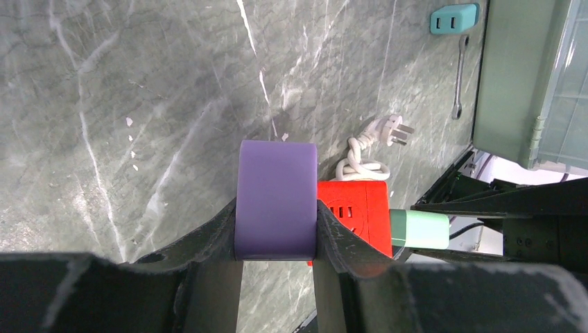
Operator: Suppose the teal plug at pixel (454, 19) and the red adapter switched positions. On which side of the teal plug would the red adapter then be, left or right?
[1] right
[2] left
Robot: [1] right
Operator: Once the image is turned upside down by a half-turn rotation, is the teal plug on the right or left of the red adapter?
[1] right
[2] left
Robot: [2] left
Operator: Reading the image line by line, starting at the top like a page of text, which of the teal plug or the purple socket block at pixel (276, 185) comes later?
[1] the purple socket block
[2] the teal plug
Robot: [1] the purple socket block
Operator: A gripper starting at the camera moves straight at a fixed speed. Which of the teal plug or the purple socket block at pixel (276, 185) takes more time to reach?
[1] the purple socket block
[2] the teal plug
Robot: [2] the teal plug
